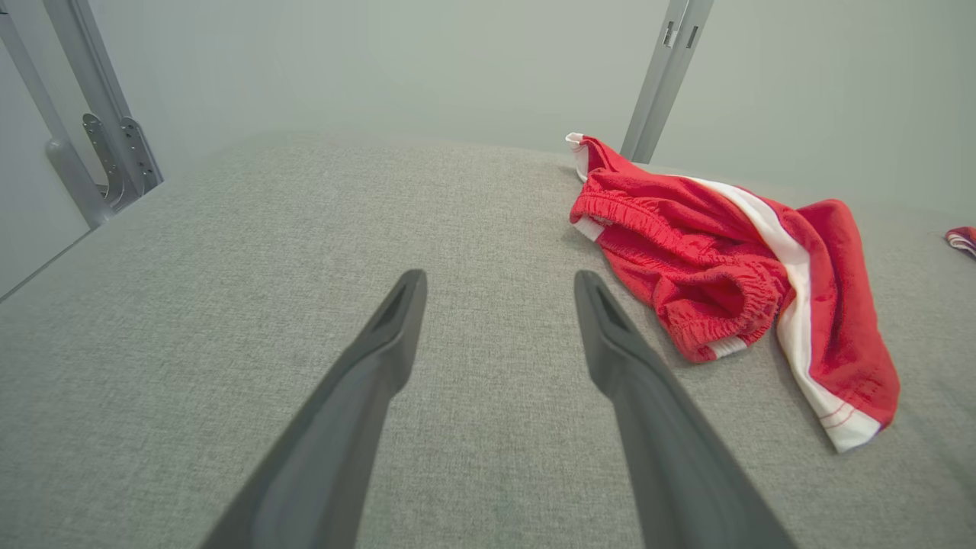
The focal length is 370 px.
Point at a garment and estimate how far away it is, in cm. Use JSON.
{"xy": [727, 275], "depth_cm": 19.0}
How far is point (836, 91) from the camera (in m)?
0.678
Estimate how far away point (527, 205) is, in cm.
31.6
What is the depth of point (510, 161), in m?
0.396
